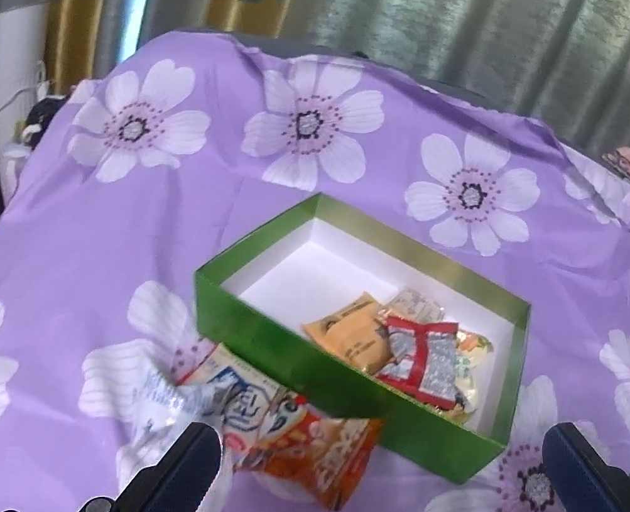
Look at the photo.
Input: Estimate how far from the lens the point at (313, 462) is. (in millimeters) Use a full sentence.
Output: The point at (313, 462) is at a depth of 220 millimeters.
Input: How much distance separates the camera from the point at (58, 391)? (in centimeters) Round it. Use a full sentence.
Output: The distance between the lens and the point at (58, 391) is 25 centimeters.
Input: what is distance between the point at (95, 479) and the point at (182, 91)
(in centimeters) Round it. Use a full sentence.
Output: The 3D distance between the point at (95, 479) and the point at (182, 91) comes to 56 centimeters.
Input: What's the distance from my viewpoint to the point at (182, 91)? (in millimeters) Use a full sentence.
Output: Along the camera's viewing axis, the point at (182, 91) is 570 millimeters out.
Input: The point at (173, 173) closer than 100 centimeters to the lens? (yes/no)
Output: yes
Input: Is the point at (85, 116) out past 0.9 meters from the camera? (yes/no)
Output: no
